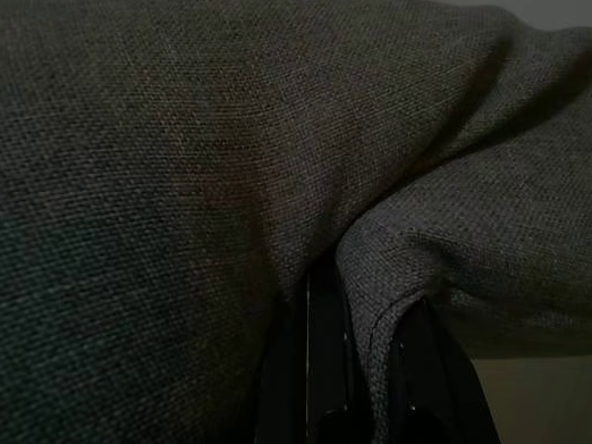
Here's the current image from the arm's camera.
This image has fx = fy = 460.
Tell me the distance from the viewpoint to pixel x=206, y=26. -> 8.5cm or so.
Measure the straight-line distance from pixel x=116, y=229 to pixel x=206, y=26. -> Close to 4.3cm.
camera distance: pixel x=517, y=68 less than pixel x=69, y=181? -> no
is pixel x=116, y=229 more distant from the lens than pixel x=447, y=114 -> no
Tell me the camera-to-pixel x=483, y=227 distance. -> It's 8.5cm away.
